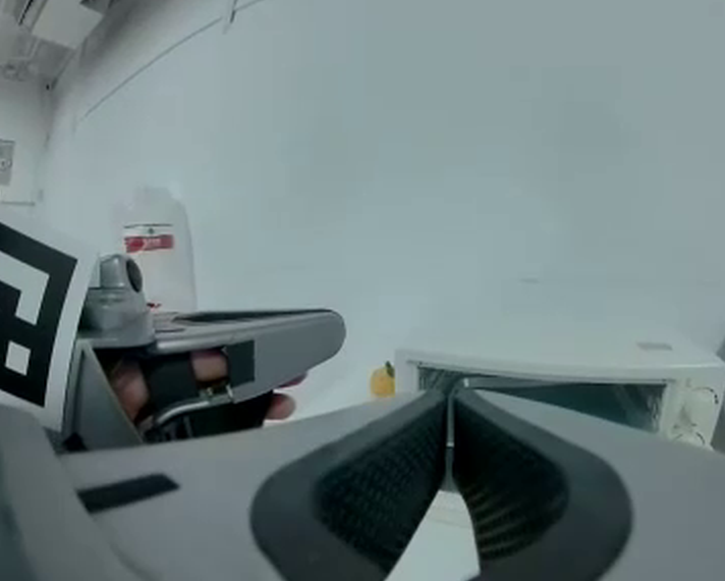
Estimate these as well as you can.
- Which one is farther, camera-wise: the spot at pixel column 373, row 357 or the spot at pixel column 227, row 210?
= spot at pixel column 227, row 210
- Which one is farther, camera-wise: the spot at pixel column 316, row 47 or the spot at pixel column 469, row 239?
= spot at pixel column 316, row 47
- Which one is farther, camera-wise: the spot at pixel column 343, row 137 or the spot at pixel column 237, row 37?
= spot at pixel column 237, row 37
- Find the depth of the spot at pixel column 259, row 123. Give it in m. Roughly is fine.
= 1.03
